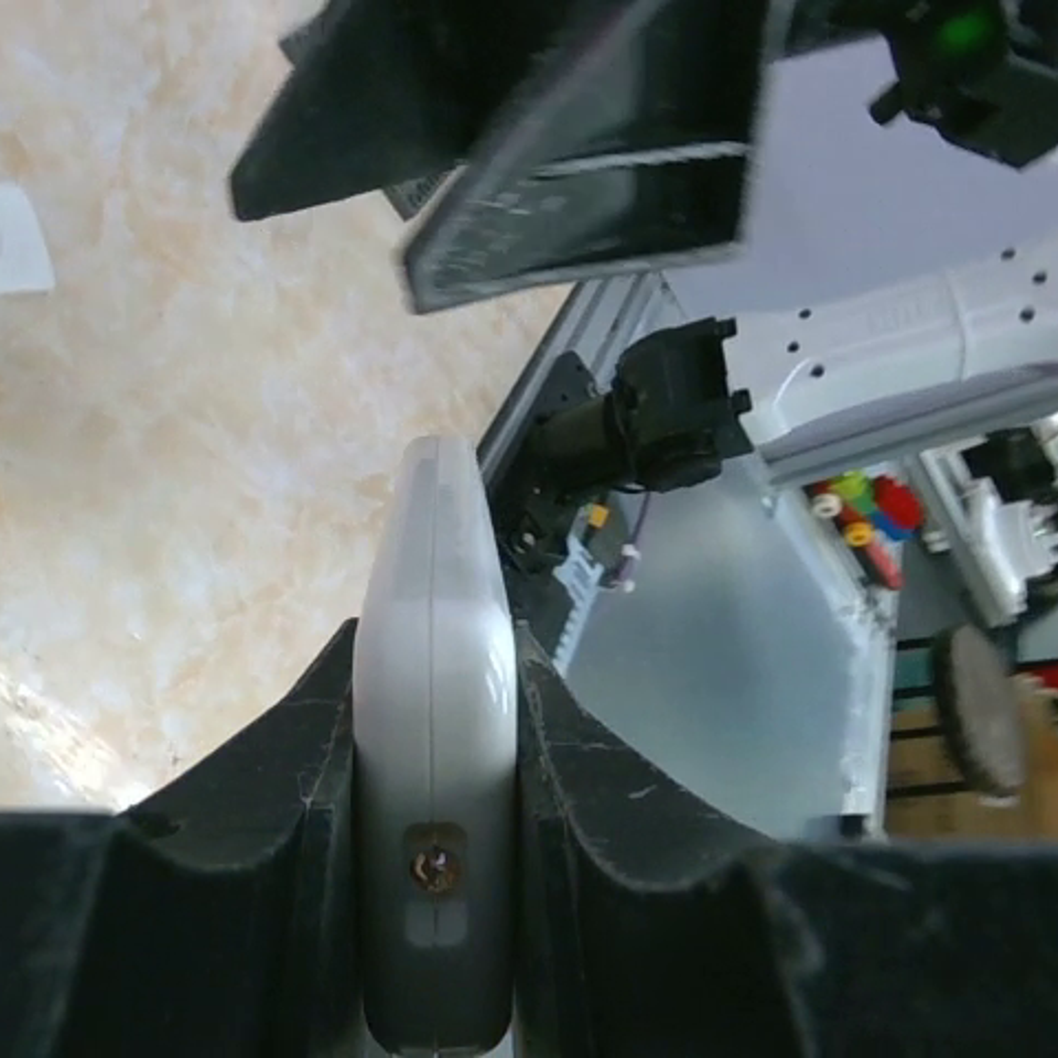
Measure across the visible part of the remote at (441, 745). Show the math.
Real size ≈ 1.6 cm
Edges: (355, 745), (514, 745)
Size in pixels = 514 − 355 = 159 px
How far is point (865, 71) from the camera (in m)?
0.706
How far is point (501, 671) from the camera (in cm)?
9.5
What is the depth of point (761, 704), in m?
0.821
